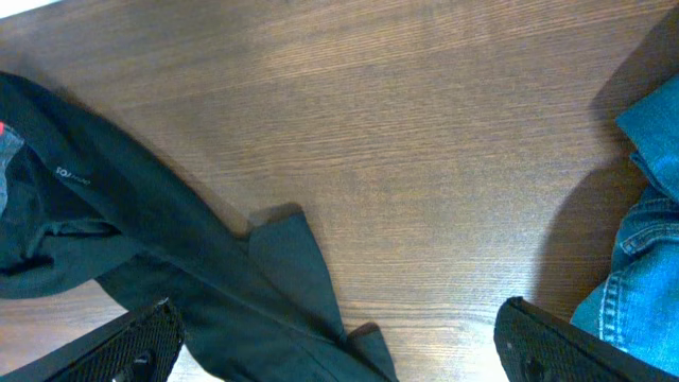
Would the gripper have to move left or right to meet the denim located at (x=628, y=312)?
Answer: right
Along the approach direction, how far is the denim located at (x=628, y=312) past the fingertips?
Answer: 12.1 cm
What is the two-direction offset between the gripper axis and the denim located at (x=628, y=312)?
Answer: right by 21.4 cm, down by 11.5 cm
